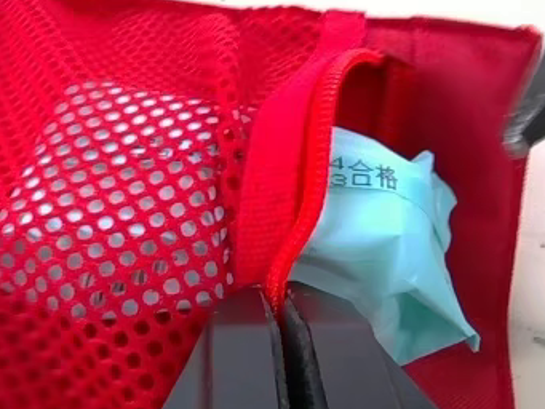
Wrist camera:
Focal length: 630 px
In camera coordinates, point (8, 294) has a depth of 10 centimetres.
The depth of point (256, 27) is 17 centimetres.
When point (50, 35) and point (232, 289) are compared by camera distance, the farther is point (50, 35).
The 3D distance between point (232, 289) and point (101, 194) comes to 3 centimetres.
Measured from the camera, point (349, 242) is 11 centimetres away.
